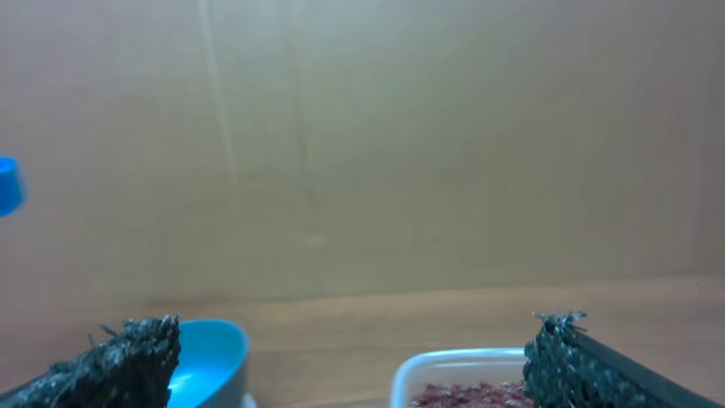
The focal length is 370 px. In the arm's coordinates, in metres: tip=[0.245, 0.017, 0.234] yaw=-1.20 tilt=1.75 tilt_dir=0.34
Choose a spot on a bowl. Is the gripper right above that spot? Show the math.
Bowl: at (215, 333)
Where the gripper would land: below the picture
Gap right in the picture ≈ -0.188 m
Gap up in the picture ≈ 0.282 m
Picture right, in the arm's axes = (cos(yaw), sin(yaw)) = (cos(-1.20), sin(-1.20)) = (0.362, -0.932)
Picture up, in the arm's axes = (-sin(yaw), cos(yaw)) = (0.932, 0.362)
Move = gap right · picture right + gap up · picture up = -0.188 · (0.362, -0.932) + 0.282 · (0.932, 0.362) = (0.195, 0.277) m
Goal = tip + move = (0.245, 0.017) + (0.195, 0.277) = (0.440, 0.294) m
Length of the move = √(0.195² + 0.277²) = 0.339 m
Lined up (within 0.02 m)? 0.339 ≥ 0.02, so no
